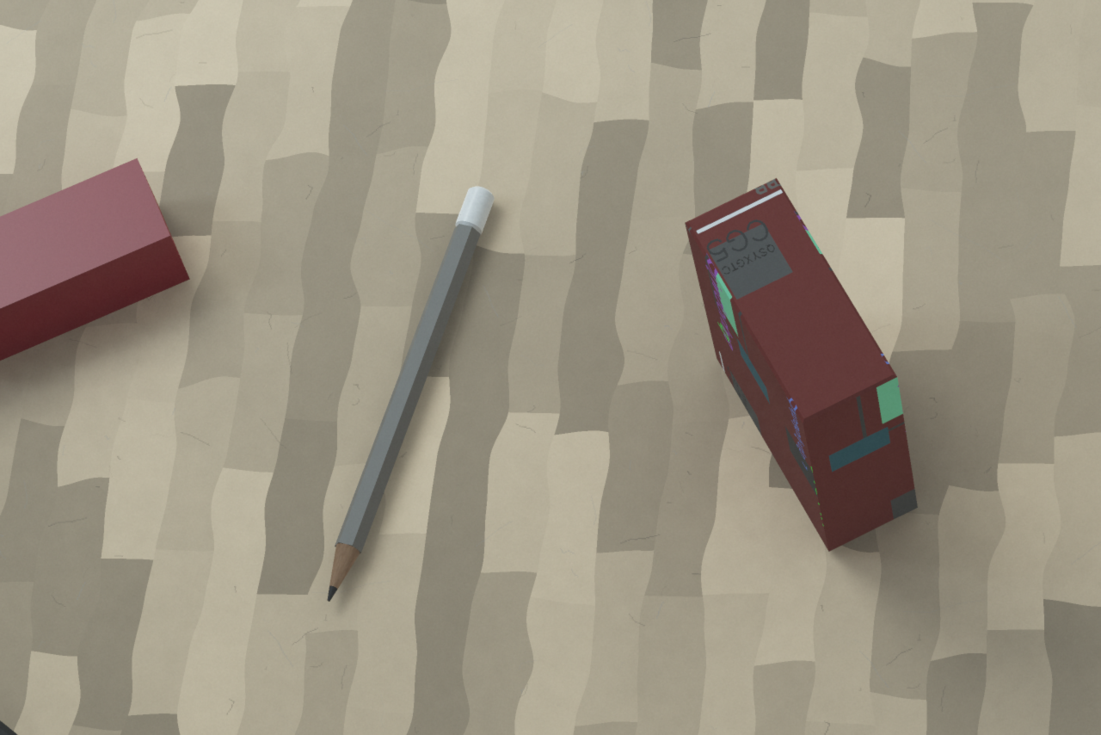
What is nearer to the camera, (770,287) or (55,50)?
(770,287)

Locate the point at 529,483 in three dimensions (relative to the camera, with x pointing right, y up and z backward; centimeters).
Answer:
(-0.6, -3.4, -117.8)

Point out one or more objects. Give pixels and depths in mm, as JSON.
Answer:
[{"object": "box", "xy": [803, 364], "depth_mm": 1092}]

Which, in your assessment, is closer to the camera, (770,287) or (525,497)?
(770,287)

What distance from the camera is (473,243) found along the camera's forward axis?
3.981ft

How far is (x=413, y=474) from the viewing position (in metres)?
1.185

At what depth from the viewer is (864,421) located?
1098mm

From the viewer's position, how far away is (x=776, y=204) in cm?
111.7

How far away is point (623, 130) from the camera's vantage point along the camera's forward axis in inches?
48.46

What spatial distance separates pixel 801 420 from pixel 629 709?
4.25 inches

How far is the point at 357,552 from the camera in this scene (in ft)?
3.837

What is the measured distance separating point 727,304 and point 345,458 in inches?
5.52

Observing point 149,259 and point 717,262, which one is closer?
point 717,262

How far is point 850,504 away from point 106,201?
24.8 centimetres

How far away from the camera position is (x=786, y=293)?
1103 millimetres

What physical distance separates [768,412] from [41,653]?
224mm

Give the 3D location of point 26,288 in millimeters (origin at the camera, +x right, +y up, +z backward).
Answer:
(-156, 23, -1204)

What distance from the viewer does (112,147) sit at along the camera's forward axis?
1.256m
